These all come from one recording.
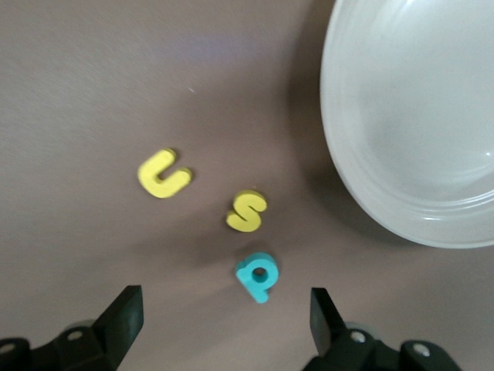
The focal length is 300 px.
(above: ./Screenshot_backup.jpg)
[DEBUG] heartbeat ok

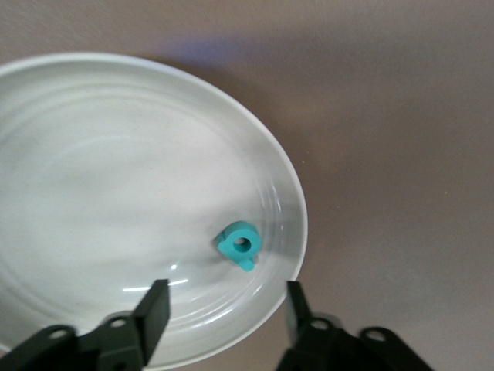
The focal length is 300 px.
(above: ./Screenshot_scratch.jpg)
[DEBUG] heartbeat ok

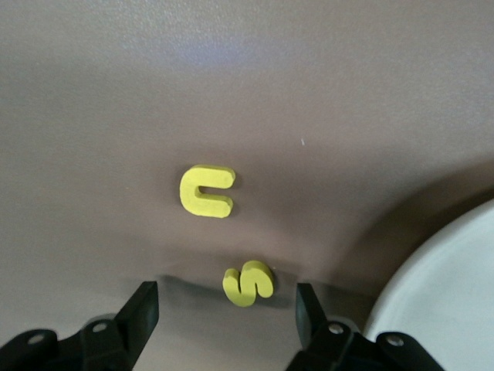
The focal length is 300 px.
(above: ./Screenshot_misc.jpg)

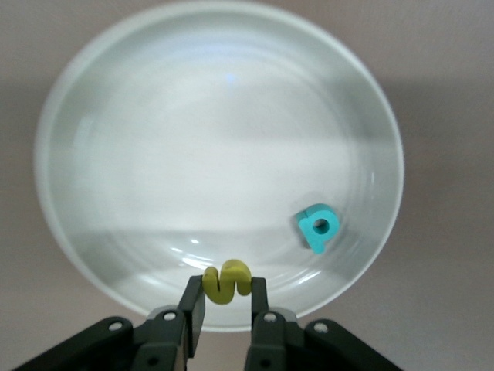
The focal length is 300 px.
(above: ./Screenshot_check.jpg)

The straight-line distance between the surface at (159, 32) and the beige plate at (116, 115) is five centimetres.
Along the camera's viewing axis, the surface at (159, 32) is fourteen centimetres out.
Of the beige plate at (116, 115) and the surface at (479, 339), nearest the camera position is the beige plate at (116, 115).
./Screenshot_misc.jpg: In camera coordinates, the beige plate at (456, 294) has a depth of fifteen centimetres.
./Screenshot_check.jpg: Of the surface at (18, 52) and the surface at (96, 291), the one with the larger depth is the surface at (96, 291).
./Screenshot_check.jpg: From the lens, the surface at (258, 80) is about sixteen centimetres away.
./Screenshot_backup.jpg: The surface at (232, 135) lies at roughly seventeen centimetres from the camera.
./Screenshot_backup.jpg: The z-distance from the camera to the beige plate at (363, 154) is seventeen centimetres.
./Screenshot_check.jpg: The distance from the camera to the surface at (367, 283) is twenty-three centimetres.
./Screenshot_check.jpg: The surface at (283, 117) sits seventeen centimetres from the camera.
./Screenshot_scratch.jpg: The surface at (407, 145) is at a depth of eighteen centimetres.
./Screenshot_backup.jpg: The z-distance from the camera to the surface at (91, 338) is eleven centimetres.
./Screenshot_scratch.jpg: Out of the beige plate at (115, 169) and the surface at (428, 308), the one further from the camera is the surface at (428, 308).
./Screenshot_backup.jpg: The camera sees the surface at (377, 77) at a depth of sixteen centimetres.
